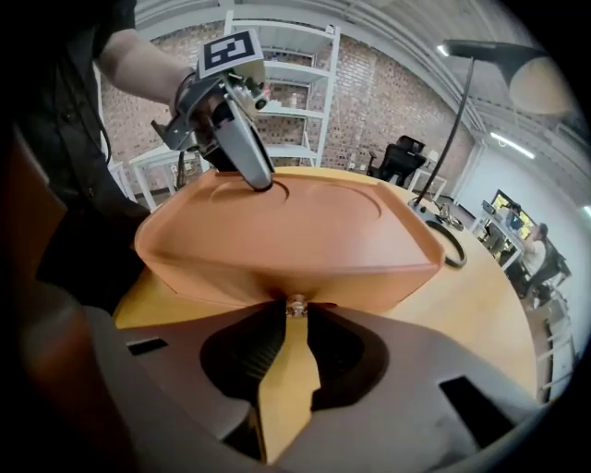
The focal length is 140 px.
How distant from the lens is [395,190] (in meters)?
0.422

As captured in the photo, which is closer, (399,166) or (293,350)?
(293,350)

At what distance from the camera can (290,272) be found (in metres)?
0.076

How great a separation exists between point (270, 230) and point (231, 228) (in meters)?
0.029

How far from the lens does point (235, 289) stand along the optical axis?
0.091 metres

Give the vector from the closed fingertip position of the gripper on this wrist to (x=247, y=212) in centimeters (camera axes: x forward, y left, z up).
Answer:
(0.3, 3.3, 7.2)

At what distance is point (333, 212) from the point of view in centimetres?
12.1

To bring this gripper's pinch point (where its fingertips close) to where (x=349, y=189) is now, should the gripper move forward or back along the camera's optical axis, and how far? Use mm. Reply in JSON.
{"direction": "forward", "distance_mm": 53}

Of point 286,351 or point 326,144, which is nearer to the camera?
point 286,351

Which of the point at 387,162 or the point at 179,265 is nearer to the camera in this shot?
the point at 179,265

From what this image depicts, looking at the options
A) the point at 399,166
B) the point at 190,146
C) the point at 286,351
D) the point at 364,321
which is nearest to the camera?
the point at 364,321

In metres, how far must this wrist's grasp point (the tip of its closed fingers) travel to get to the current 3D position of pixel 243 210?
0.083

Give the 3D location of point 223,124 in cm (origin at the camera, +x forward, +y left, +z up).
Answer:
(10.2, 6.8, 10.5)

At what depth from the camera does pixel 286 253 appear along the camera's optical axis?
0.083m

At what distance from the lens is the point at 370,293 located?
9.5 centimetres

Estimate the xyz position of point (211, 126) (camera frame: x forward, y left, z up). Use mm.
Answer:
(104, 84, 108)

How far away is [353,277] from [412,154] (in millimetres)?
1863

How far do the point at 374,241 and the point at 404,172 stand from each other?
1.949 m

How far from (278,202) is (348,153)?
245.0 centimetres

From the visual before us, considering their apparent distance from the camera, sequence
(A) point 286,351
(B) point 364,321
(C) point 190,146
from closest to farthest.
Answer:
(B) point 364,321 → (A) point 286,351 → (C) point 190,146

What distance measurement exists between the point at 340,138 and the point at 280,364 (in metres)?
2.463

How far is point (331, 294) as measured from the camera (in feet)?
0.300

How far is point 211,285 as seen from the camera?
0.090m

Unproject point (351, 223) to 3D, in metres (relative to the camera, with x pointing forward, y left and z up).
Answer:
(0.111, -0.047, 0.010)

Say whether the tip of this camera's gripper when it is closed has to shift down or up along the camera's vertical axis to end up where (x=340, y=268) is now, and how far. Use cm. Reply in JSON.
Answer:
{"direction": "up", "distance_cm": 3.3}

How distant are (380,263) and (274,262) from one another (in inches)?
2.68

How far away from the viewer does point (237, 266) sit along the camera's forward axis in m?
0.075
